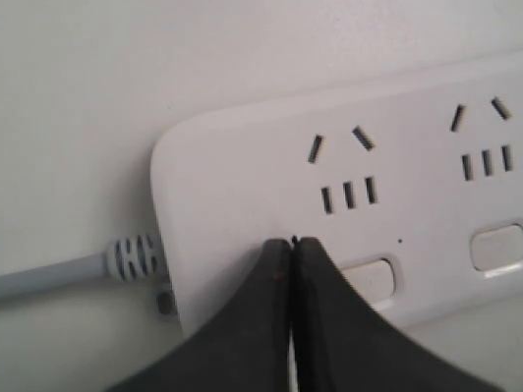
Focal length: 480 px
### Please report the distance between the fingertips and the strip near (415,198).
Approx. 4.4 cm.

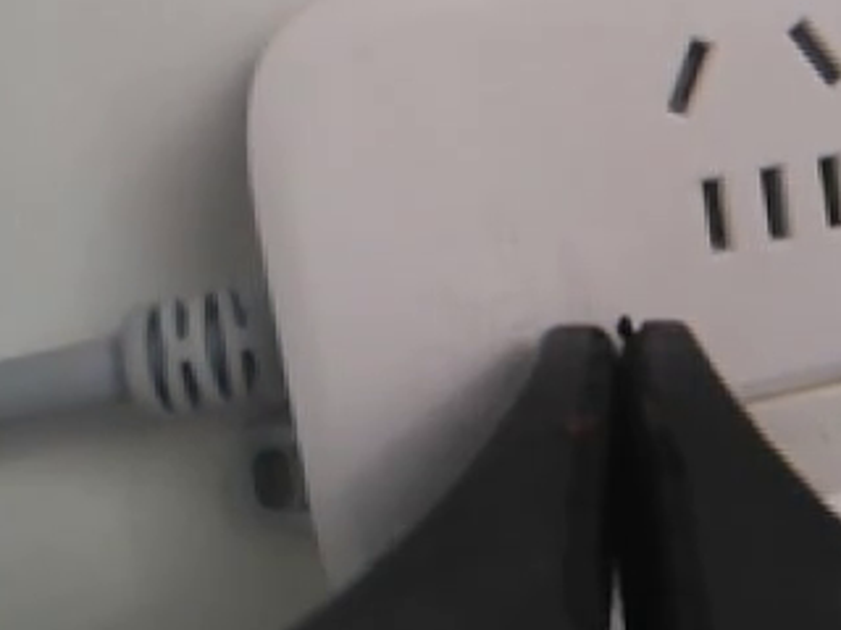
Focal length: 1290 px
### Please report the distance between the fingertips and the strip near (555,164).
Approx. 3.0 cm.

